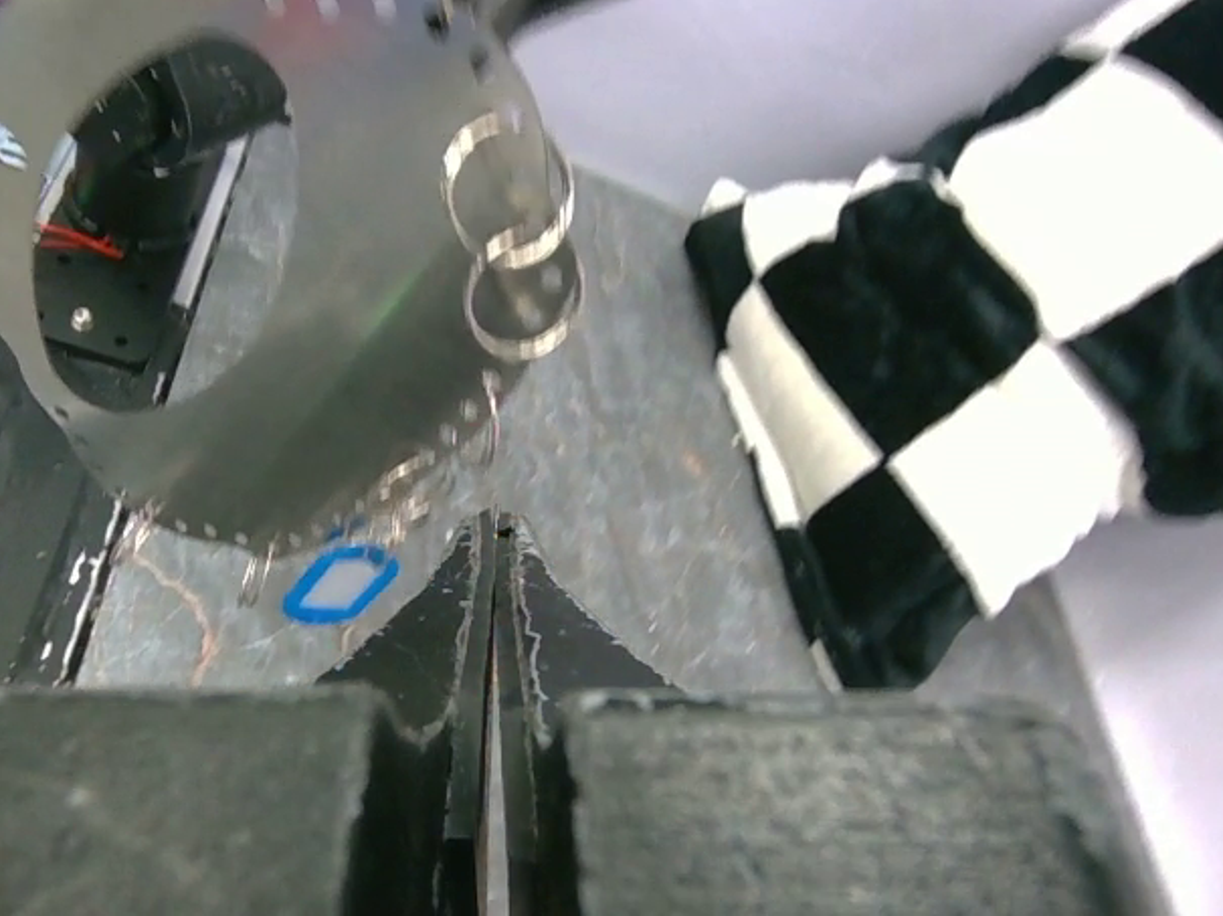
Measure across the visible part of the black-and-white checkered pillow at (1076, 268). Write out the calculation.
Physical span ≈ 30.0 cm
Edges: (996, 102), (1194, 514)
Apparent span = √((1194 − 996)² + (514 − 102)²) = 457 px
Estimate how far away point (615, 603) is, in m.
0.51
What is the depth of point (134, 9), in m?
0.14
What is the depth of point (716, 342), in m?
0.68
